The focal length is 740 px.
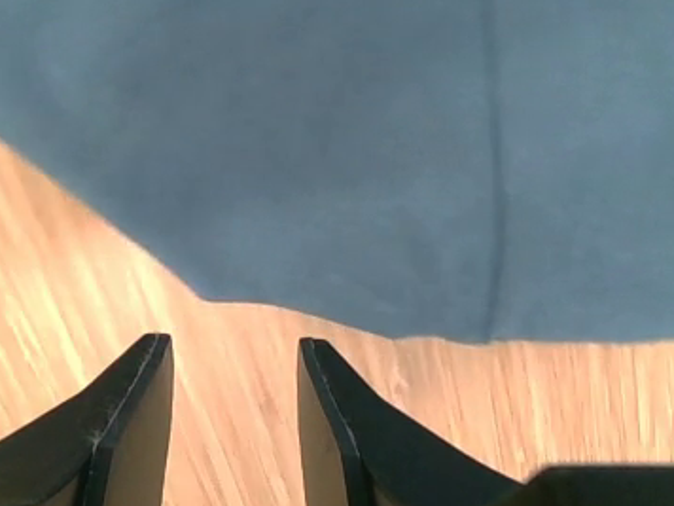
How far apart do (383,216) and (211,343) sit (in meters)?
0.069

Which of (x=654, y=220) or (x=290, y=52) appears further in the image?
(x=654, y=220)

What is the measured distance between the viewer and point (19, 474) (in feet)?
0.241

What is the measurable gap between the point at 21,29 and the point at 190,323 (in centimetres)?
10.2

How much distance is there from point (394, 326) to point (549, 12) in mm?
106

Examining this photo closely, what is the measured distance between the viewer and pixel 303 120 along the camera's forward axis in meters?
0.216

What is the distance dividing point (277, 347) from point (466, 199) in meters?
0.077

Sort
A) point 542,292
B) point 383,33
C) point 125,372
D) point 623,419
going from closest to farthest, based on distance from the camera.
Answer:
point 125,372 < point 383,33 < point 542,292 < point 623,419

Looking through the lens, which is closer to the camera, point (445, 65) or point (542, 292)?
point (445, 65)

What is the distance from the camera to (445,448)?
92 millimetres

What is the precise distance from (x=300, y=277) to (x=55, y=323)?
0.079 metres

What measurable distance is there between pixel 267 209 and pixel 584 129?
0.098 metres

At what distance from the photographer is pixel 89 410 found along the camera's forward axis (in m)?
0.098

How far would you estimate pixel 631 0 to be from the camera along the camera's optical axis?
22.1 cm

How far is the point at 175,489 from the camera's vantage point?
0.262 m

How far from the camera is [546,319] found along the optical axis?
0.260 meters

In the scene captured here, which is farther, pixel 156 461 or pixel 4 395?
pixel 4 395

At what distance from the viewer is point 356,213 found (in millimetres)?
231

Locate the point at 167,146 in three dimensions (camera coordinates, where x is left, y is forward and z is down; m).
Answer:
(0.049, 0.211, -0.031)

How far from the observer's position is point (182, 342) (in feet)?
0.783

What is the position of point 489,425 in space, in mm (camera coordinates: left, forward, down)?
(-54, 274, 62)

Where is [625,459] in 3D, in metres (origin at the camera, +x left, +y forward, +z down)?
(-0.108, 0.293, 0.078)

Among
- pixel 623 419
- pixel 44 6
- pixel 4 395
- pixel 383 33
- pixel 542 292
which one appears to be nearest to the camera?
pixel 44 6
